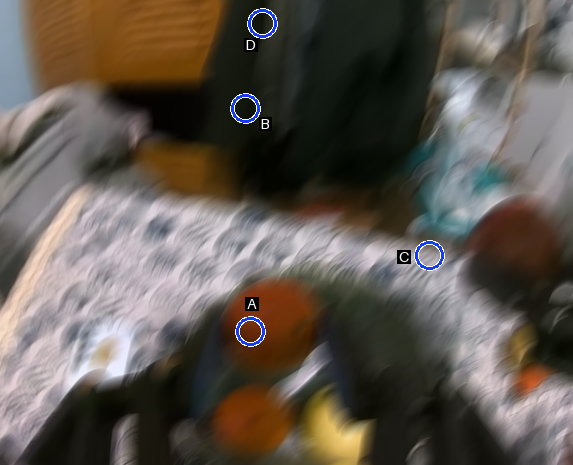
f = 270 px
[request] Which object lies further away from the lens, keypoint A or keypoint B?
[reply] keypoint B
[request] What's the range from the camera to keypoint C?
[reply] ~0.345 m
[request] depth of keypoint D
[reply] ~0.374 m
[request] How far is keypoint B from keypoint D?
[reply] ~0.181 m
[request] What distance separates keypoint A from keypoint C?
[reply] ~0.328 m
